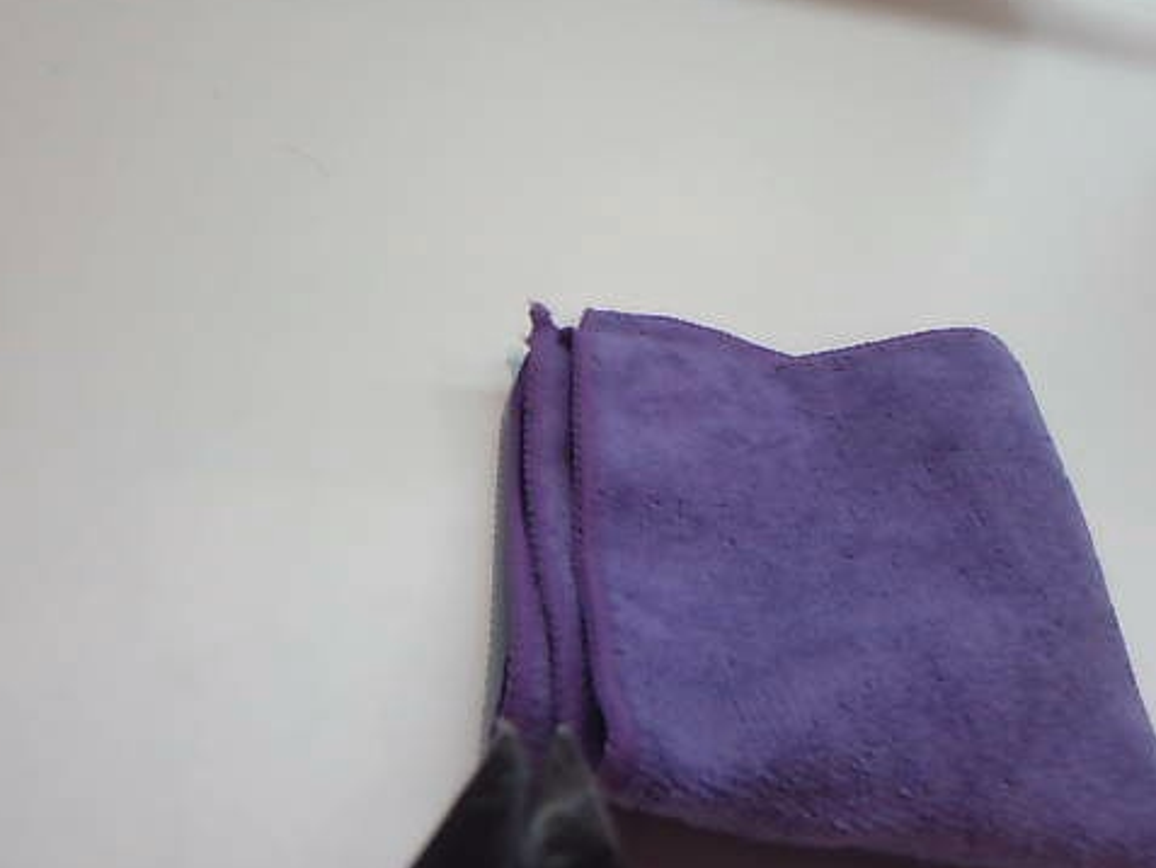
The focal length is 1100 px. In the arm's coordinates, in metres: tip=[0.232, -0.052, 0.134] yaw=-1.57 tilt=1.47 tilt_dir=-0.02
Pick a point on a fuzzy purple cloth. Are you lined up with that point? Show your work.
Fuzzy purple cloth: pixel (839, 587)
Spot straight below the gripper: below the image
Offset right in the image ≈ 0.074 m
Offset up in the image ≈ 0.115 m
Image right, in the arm's axes = (cos(yaw), sin(yaw)) = (cos(-1.57), sin(-1.57)) = (0.001, -1.000)
Image up, in the arm's axes = (-sin(yaw), cos(yaw)) = (1.000, 0.001)
Move = offset right × image right + offset up × image up = 0.074 × (0.001, -1.000) + 0.115 × (1.000, 0.001) = (0.115, -0.074) m
Target = tip + move = (0.232, -0.052) + (0.115, -0.074) = (0.347, -0.126) m
Distance to move = √(0.115² + (-0.074)²) = 0.137 m
Lined up (within 0.02 m)? 0.137 ≥ 0.02, so no
